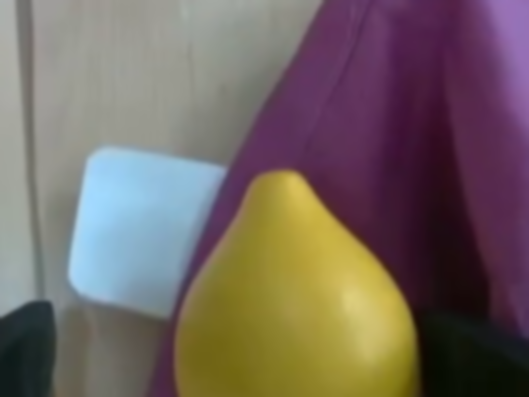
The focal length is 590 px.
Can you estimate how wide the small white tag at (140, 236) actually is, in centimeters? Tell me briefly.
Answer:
2.7 cm, roughly.
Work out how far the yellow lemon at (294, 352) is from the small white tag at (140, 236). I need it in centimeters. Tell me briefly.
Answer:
About 4.9 cm, straight-line.
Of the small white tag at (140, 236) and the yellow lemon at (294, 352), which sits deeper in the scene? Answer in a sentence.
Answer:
The small white tag sits farther back.
